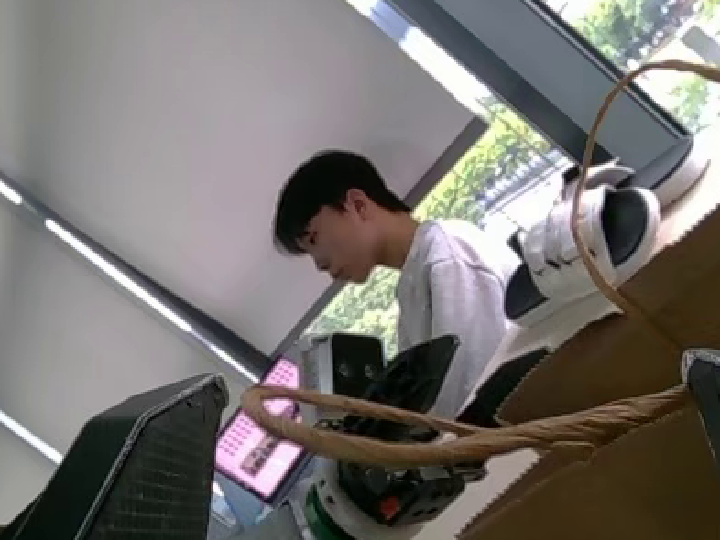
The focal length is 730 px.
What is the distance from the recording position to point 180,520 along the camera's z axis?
85mm

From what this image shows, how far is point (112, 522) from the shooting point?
2.66 inches

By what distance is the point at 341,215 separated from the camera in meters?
1.252

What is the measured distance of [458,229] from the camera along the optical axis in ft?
3.734

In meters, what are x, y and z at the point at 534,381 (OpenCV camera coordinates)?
(0.071, 0.046, 0.289)

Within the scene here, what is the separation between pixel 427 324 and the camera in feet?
3.767

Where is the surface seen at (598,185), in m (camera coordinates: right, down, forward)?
(0.249, -0.087, 0.749)

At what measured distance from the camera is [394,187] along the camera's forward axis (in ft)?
4.844

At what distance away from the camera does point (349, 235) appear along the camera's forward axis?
1.260m

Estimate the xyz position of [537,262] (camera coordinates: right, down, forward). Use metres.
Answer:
(0.183, -0.007, 0.739)

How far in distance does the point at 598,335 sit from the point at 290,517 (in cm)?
19.7

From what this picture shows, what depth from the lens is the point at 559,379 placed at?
0.286 m

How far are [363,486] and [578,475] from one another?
181 millimetres

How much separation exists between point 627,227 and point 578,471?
540 mm

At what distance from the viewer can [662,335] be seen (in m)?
0.265
